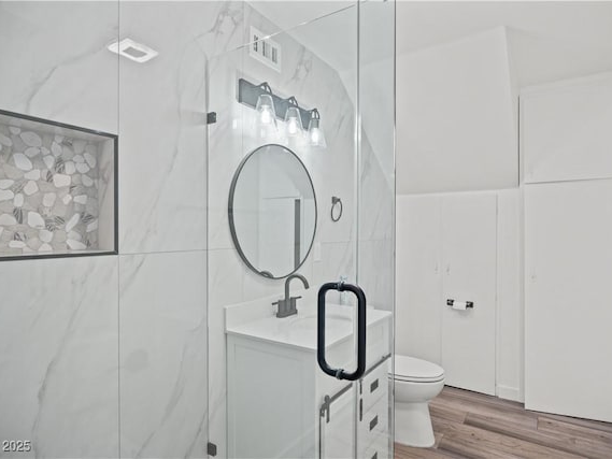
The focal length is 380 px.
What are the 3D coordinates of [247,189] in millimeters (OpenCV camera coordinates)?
(-217, -149, 1431)

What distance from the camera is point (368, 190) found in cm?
128

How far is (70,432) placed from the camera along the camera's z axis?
1.10 metres

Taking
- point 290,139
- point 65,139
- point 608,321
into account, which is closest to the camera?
point 65,139

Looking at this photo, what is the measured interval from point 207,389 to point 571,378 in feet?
8.54

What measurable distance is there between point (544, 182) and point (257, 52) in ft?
7.92

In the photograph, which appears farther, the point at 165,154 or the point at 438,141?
the point at 438,141

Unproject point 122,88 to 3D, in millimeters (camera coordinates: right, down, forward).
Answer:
(-600, -460, 1255)

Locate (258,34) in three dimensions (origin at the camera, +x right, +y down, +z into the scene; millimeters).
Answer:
(-195, -806, 1578)

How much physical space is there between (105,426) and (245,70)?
1.28 meters

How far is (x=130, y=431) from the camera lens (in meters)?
1.29

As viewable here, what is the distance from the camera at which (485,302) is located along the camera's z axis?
10.1 ft

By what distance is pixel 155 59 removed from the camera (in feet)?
4.52

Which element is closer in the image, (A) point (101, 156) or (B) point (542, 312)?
(A) point (101, 156)

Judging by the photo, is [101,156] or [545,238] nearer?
[101,156]

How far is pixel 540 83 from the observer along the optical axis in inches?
110

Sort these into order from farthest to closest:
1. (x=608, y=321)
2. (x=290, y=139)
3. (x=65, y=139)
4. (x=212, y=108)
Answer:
1. (x=608, y=321)
2. (x=212, y=108)
3. (x=290, y=139)
4. (x=65, y=139)

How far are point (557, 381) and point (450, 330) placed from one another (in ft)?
2.65

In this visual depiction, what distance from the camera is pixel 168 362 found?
1.42 meters

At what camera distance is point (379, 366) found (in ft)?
4.59

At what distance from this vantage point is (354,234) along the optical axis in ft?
3.96

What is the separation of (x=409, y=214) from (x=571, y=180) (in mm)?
1242

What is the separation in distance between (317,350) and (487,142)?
235 cm
